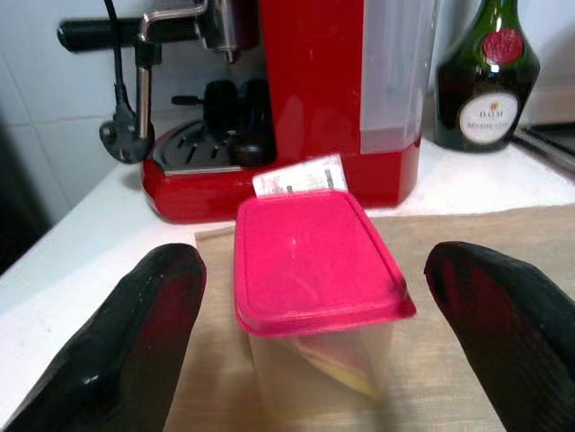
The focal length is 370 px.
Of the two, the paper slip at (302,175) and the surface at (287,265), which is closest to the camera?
the surface at (287,265)
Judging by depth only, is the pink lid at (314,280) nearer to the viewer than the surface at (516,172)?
yes
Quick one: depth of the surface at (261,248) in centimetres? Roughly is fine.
about 16 cm
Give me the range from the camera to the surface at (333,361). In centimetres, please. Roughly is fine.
about 14 cm
